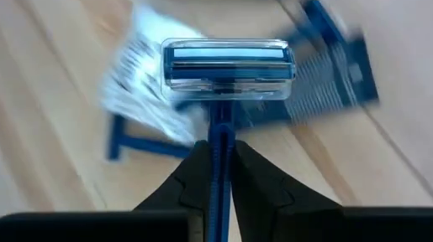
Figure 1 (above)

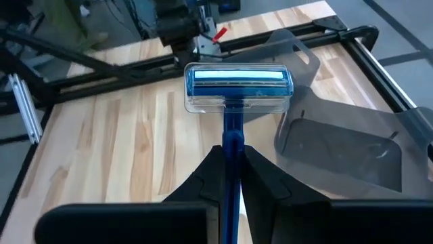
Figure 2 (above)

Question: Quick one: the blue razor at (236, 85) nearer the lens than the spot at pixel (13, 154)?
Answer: yes

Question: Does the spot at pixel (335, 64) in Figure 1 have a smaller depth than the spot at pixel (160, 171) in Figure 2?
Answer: yes

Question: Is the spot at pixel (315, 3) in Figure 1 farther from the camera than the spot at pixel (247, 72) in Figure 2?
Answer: yes

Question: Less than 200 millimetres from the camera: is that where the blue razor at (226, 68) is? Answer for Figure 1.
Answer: yes

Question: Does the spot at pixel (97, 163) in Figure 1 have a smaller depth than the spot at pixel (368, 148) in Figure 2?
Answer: yes

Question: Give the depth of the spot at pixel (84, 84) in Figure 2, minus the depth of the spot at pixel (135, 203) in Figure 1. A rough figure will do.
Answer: 345 millimetres

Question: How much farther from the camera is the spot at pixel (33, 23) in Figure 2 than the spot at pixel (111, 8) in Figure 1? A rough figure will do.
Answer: 2501 millimetres

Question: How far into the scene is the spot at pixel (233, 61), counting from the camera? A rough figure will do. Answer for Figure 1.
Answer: about 82 millimetres

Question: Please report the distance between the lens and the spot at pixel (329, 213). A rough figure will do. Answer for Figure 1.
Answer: about 42 millimetres

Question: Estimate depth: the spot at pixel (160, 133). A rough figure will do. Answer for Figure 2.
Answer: about 454 millimetres

